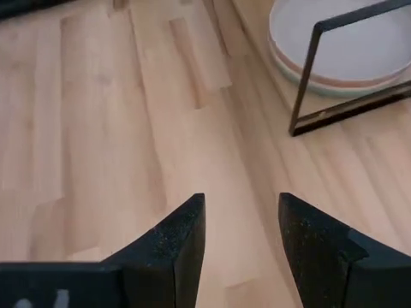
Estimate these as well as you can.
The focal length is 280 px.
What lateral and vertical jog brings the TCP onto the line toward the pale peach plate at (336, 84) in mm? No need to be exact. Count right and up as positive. [+123, +22]
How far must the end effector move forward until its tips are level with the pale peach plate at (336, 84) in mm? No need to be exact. 226
